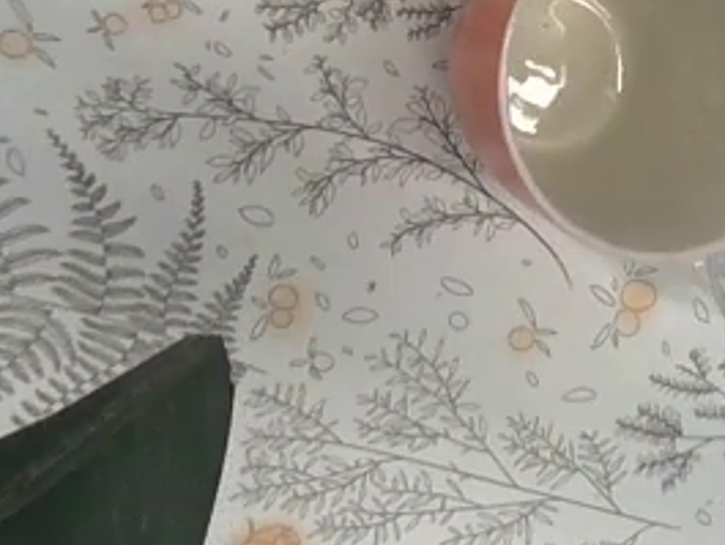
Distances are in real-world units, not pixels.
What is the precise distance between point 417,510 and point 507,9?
18.8 cm

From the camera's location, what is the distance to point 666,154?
0.956 feet

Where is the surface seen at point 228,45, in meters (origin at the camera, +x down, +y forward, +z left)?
(-0.067, 0.319, 0.039)

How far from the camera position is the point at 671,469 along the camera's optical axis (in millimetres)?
369

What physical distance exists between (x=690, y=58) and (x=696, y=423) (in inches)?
5.56

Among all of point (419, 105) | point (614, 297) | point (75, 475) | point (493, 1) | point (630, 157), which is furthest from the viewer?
point (614, 297)

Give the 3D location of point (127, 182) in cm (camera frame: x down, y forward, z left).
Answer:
(-2.7, 32.5, 6.8)

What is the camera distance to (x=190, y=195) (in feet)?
1.075

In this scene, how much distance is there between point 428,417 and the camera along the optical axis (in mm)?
353

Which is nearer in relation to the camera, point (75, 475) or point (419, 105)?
point (75, 475)

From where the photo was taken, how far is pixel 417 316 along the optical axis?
1.133 feet

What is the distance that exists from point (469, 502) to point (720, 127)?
0.518 ft

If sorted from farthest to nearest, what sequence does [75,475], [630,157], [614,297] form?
[614,297] → [630,157] → [75,475]

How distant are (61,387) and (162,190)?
2.63 inches

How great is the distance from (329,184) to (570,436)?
11.9 centimetres

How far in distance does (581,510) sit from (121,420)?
0.928 ft

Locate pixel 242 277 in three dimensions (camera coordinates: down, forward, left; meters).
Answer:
(0.001, 0.335, 0.036)

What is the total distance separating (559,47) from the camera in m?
0.331

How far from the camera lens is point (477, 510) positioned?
363 mm

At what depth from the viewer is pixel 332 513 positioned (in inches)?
14.03

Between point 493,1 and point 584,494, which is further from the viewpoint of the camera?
point 584,494

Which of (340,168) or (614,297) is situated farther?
(614,297)

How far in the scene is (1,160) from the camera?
31.9cm
